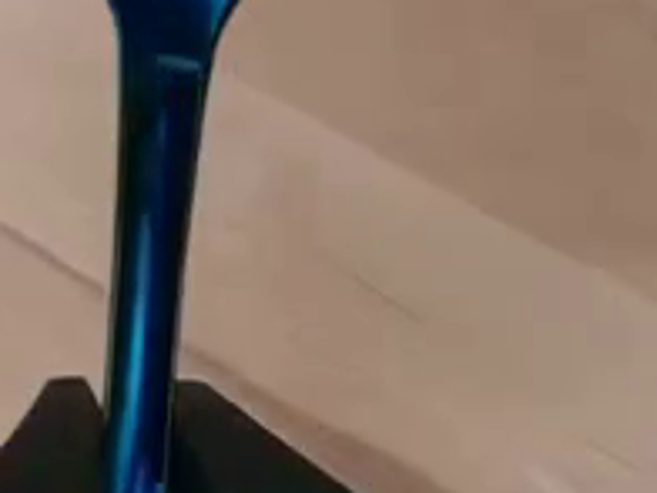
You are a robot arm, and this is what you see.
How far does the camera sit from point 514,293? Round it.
19 centimeters.

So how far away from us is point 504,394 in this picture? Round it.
20 centimeters.

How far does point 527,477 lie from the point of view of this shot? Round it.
20 centimeters.

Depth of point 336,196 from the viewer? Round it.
20 centimeters.

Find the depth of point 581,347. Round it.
19 centimeters.

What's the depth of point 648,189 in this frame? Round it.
19 centimeters.

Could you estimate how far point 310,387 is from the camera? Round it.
20 centimeters.

